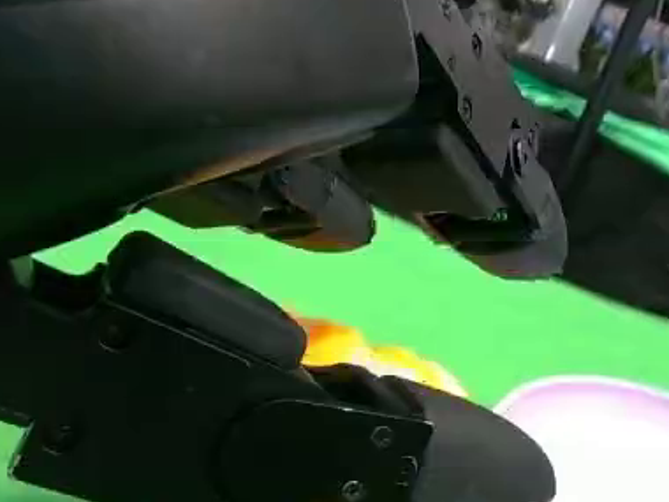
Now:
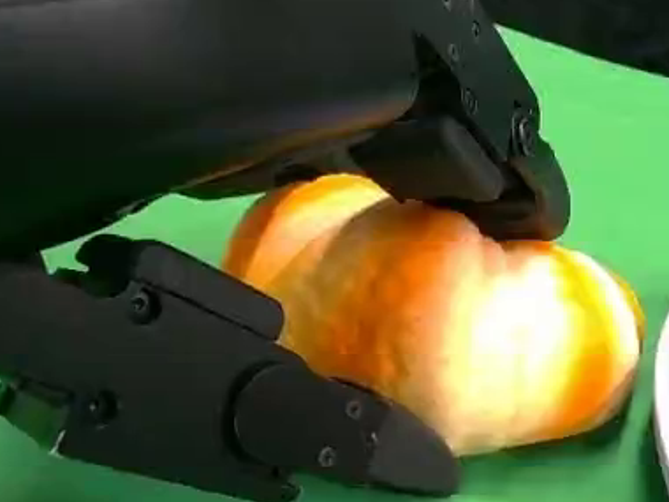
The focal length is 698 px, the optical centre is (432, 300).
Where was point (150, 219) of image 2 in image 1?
hidden
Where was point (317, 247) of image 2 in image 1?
hidden
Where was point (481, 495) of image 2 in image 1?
out of view
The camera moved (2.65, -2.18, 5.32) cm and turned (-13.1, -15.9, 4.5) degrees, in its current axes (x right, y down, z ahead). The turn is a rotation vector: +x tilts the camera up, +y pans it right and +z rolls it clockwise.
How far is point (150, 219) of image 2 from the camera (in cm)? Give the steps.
In image 1: hidden, so can't triangulate
Depth by eye ≈ 22.7 cm
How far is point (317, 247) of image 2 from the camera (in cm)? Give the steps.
In image 1: hidden, so can't triangulate
Depth by eye ≈ 14.0 cm
